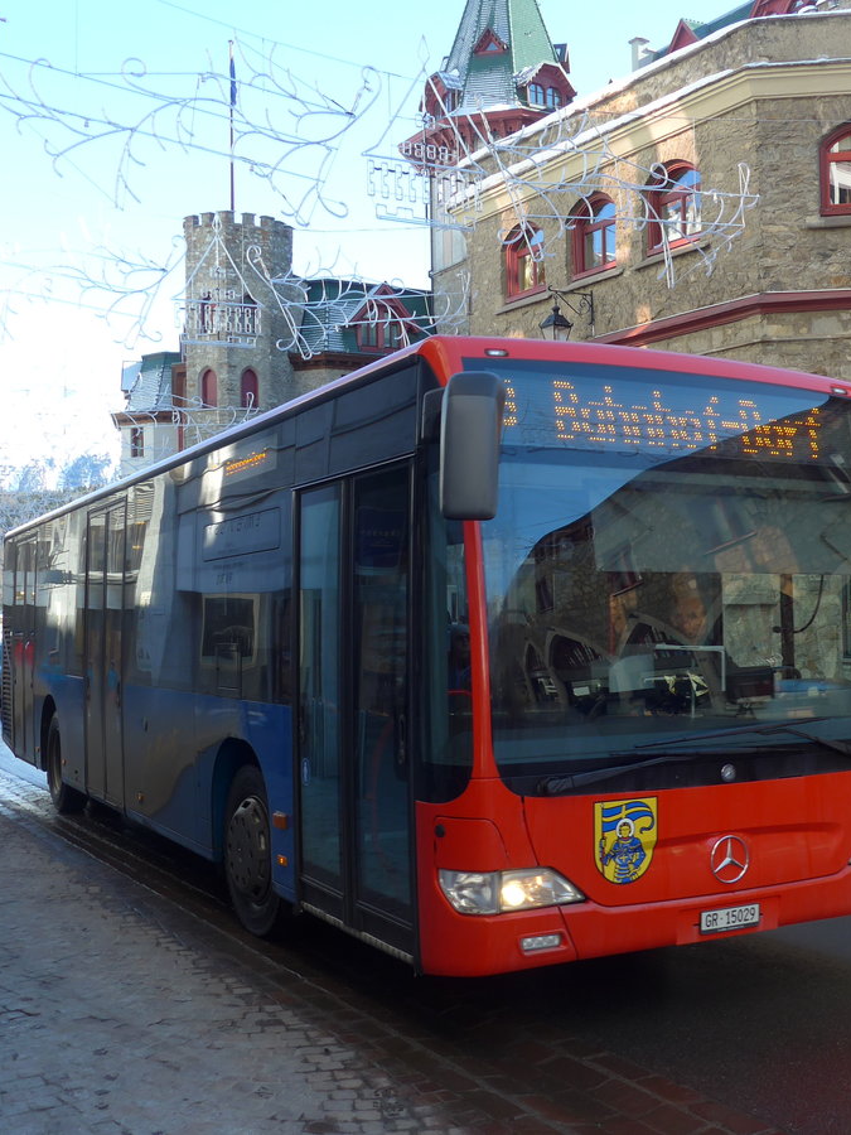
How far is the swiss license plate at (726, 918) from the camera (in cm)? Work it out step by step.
Endpoints: (698, 924), (761, 914)
Physical span ≈ 27.0 cm
Span in the image = √((761 − 698)² + (924 − 914)²) = 64 px
Focal length ≈ 1270 px
Distance from the camera = focal length × physical span ÷ span in the image = 1270 × 27.0 ÷ 64 = 535.8 cm
